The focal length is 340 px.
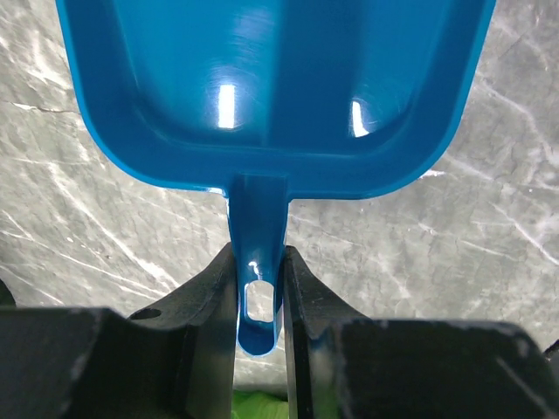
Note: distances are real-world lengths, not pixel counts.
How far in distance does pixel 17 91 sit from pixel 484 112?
0.215m

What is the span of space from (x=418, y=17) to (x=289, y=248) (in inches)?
3.62

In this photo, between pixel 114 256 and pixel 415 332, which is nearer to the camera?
pixel 415 332

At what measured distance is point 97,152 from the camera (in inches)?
7.25

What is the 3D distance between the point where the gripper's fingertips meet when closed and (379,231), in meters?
0.065

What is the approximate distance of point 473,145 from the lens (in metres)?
0.138

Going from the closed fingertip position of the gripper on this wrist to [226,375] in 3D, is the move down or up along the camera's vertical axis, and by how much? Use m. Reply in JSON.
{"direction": "down", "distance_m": 0.037}

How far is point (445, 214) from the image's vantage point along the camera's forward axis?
16.2 centimetres

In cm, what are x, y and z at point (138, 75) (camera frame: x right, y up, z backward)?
(-5.0, 4.9, -12.2)

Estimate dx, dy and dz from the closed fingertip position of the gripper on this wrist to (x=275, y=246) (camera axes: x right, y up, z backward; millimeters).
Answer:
(5, 5, 29)

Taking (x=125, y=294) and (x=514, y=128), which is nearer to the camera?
(x=514, y=128)

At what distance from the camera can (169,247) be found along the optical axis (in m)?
0.223

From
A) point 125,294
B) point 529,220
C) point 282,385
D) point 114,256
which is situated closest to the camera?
point 529,220

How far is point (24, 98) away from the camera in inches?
6.75

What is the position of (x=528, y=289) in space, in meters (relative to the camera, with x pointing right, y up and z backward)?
(0.133, -0.041, -0.180)

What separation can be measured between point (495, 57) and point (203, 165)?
10.9 centimetres

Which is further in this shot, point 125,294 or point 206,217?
point 125,294

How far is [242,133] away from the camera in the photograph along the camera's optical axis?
130 mm

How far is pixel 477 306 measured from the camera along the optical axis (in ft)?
0.645

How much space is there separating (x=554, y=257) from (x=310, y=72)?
0.148 meters

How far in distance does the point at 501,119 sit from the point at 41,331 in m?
0.153

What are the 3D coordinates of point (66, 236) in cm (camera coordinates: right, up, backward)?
(-15.0, -1.7, -24.0)

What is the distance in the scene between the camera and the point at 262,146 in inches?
5.14

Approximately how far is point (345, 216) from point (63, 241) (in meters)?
0.203

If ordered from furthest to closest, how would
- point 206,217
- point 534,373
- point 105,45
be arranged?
point 206,217 > point 105,45 > point 534,373

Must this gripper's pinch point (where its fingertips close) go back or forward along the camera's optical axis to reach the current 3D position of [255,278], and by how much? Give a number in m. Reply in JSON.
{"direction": "back", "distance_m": 0.023}

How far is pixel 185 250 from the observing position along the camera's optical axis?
0.220 meters
